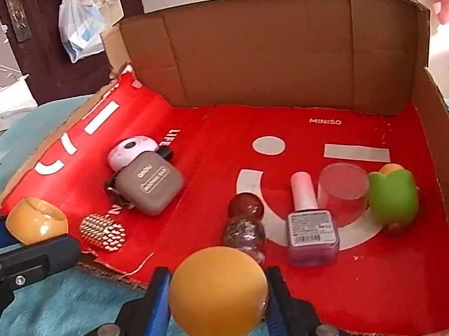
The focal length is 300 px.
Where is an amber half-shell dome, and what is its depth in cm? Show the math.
Location: (218, 300)
Edge pixels: (170, 283), (265, 307)
Apparent span = sqrt((265 - 170)**2 + (307 - 283)**2) = 98 px
Physical span ~ 3.6 cm
Depth = focal length * physical span / apparent span = 300 * 3.6 / 98 = 11.0 cm
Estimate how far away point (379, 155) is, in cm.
26.0
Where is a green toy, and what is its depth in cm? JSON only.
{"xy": [393, 196], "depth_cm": 18.4}
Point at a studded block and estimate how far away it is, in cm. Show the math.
Location: (104, 233)
Edge pixels: (95, 247), (111, 215)
Apparent span = sqrt((111 - 95)**2 + (247 - 215)**2) = 36 px
Physical span ~ 2.8 cm
Depth = focal length * physical span / apparent span = 300 * 2.8 / 36 = 23.3 cm
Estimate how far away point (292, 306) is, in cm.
9.1
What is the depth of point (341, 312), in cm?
16.7
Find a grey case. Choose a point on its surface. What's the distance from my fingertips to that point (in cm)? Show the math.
Where the fingertips would meet: pixel (218, 282), depth ~ 12.9 cm
Grey case: pixel (148, 187), depth ~ 24.7 cm
Forward = object depth - fingertip depth = 24.7 - 12.9 = 11.8 cm
Right of the fingertips ~ -5.7 cm
Down from the fingertips ~ -4.6 cm
Straight-line distance = sqrt(forward**2 + right**2 + down**2) = sqrt(11.8**2 + (-5.7)**2 + (-4.6)**2) = 13.9 cm
